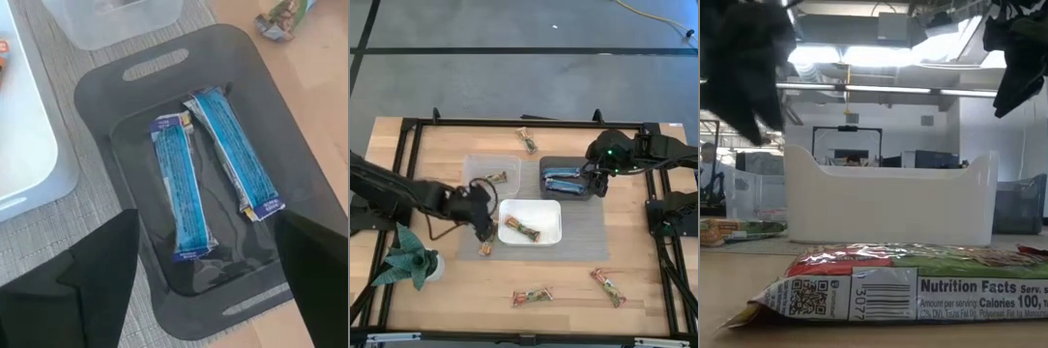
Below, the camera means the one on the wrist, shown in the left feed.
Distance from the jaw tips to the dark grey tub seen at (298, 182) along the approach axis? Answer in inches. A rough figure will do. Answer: ~5 in.
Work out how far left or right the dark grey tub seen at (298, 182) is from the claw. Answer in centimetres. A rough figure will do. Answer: Right by 9 cm.
